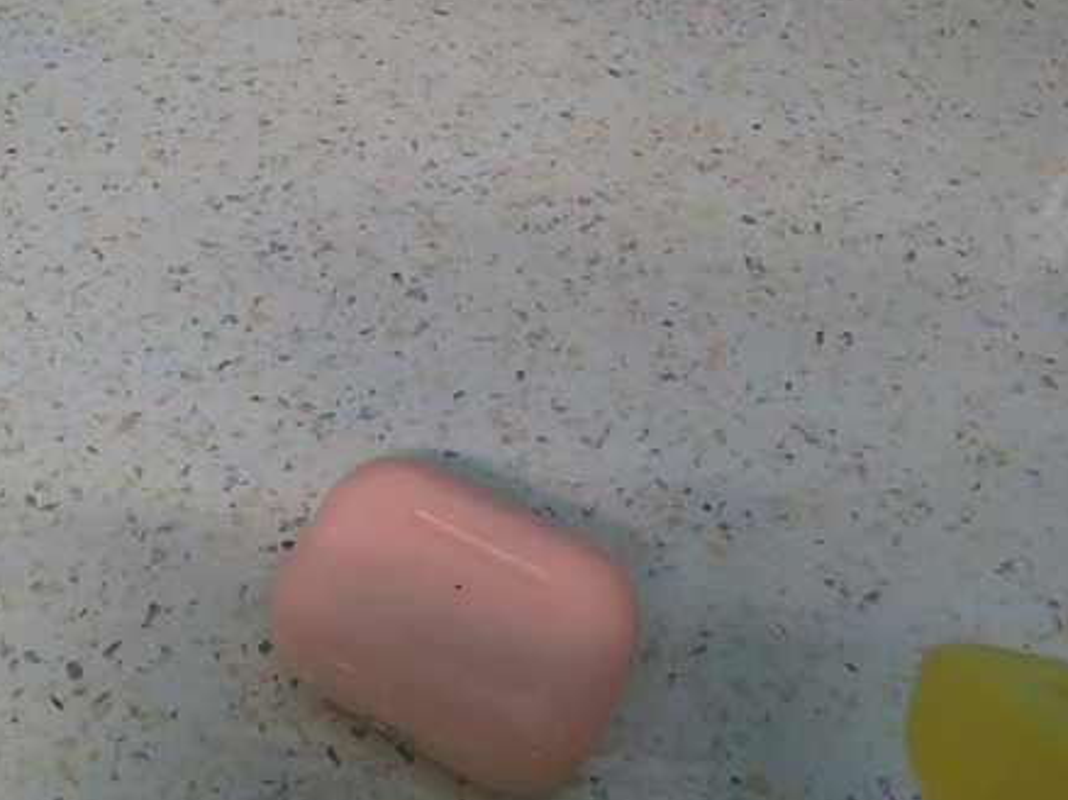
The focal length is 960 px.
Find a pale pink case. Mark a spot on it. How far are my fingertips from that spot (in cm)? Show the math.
Where the fingertips would meet: pixel (432, 696), depth ≈ 9.3 cm
Pale pink case: pixel (440, 610), depth ≈ 15.4 cm
Ahead = object depth - fingertip depth = 15.4 - 9.3 = 6.1 cm
Right of the fingertips ≈ 0.2 cm
Down from the fingertips ≈ 0.9 cm
Straight-line distance = sqrt(ahead^2 + right^2 + down^2) = sqrt(6.1^2 + 0.2^2 + 0.9^2) = 6.2 cm
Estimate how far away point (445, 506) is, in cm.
16.5
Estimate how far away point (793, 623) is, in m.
0.177
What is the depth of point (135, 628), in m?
0.171
